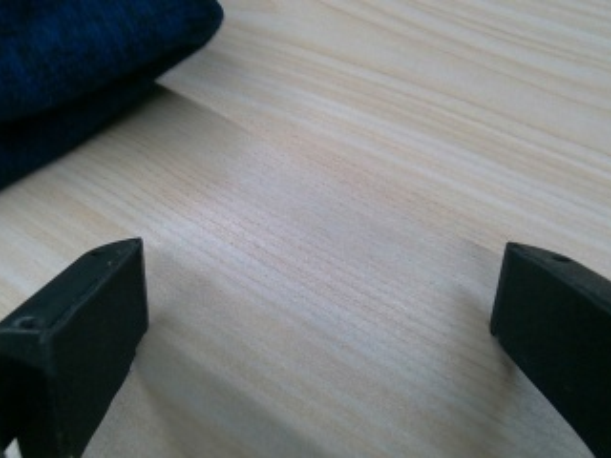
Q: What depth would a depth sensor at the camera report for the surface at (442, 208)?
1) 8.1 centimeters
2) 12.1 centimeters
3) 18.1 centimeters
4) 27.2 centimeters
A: 2) 12.1 centimeters
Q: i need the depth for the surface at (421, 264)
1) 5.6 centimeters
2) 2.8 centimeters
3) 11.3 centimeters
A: 3) 11.3 centimeters
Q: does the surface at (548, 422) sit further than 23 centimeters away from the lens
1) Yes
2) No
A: 2) No
